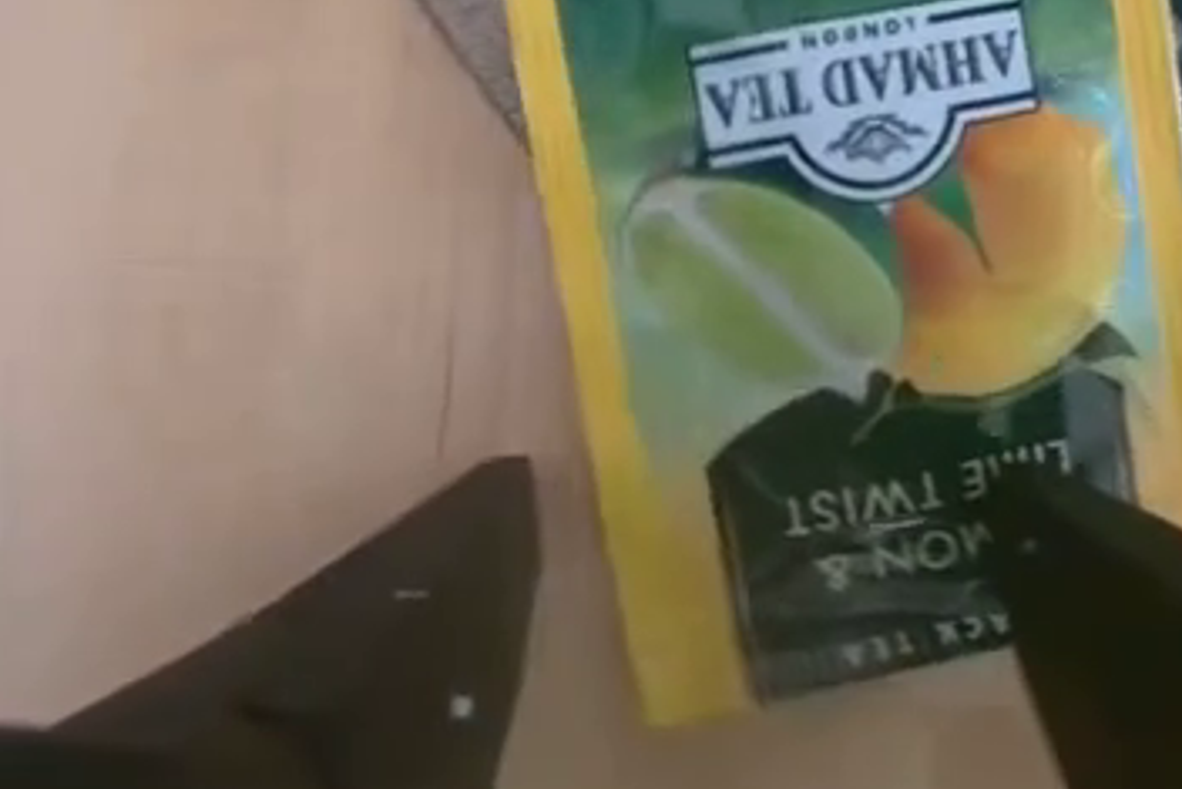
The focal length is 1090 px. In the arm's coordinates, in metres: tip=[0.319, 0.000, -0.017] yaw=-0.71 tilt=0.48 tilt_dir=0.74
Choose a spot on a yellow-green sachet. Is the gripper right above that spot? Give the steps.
Yellow-green sachet: at (868, 266)
Going straight down, the gripper lands at: (777, 507)
Error right in the image ≈ 0.006 m
Error up in the image ≈ 0.022 m
Image right, in the arm's axes = (cos(yaw), sin(yaw)) = (cos(-0.71), sin(-0.71)) = (0.758, -0.652)
Image up, in the arm's axes = (-sin(yaw), cos(yaw)) = (0.652, 0.758)
Move = error right * image right + error up * image up = 0.006 * (0.758, -0.652) + 0.022 * (0.652, 0.758) = (0.019, 0.013) m
New position = tip + move = (0.319, 0.000) + (0.019, 0.013) = (0.338, 0.013) m
Length of the move = sqrt(0.019^2 + 0.013^2) = 0.023 m
Lined up (within 0.02 m)? 0.023 >= 0.02, so no
